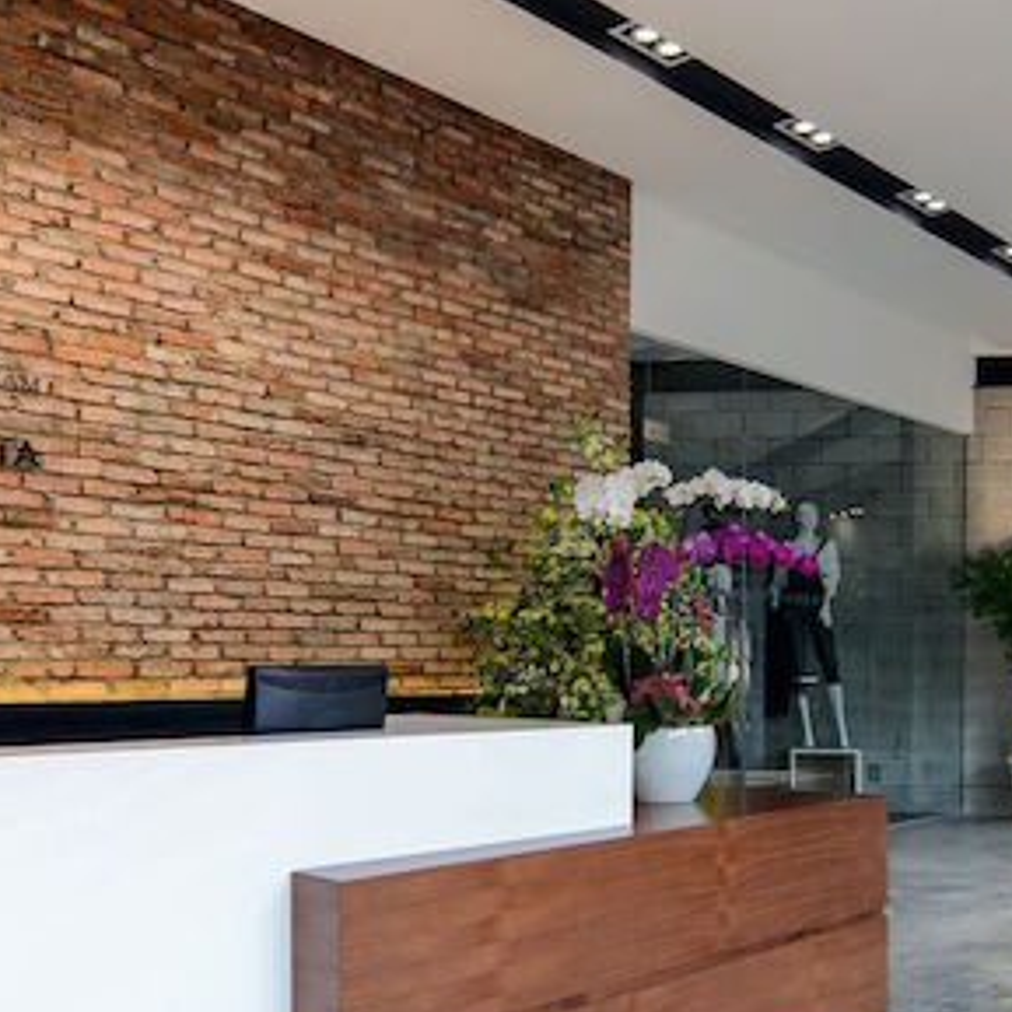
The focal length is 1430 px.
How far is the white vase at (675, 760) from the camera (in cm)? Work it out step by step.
Edge pixels: (634, 765), (715, 765)
Real size: about 23.3 cm
Size in pixels = 715 - 634 = 81 px
Depth = focal length * real size / size in pixels = 1430 * 23.3 / 81 = 411.3 cm
